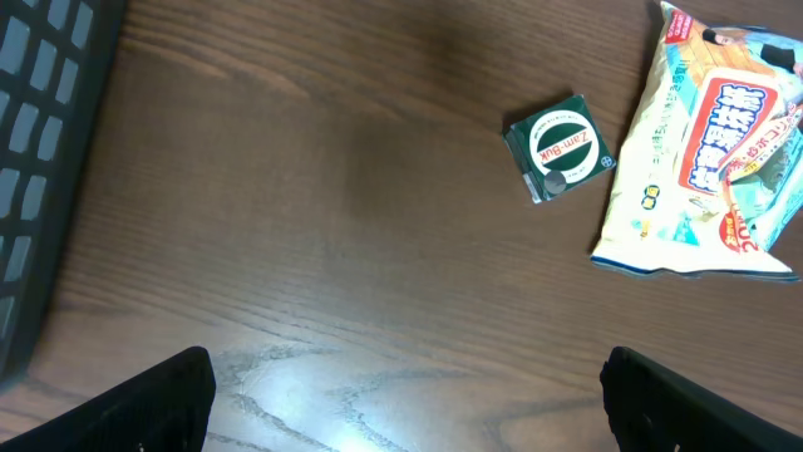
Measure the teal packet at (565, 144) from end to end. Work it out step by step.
Actual span ≈ 6.5 cm
Edge pixels: (519, 168), (596, 129)
Span in the image = √((596 − 519)² + (168 − 129)²) = 86 px
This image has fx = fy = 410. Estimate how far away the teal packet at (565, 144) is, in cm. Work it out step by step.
Distance from the camera = focal length × actual span ÷ span in the image = 410 × 6.5 ÷ 86 = 31.0 cm
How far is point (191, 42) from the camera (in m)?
0.299
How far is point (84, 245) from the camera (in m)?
0.281
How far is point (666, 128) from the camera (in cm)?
30.2
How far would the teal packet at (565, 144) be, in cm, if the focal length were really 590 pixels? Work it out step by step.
Distance from the camera = focal length × actual span ÷ span in the image = 590 × 6.5 ÷ 86 = 44.6 cm
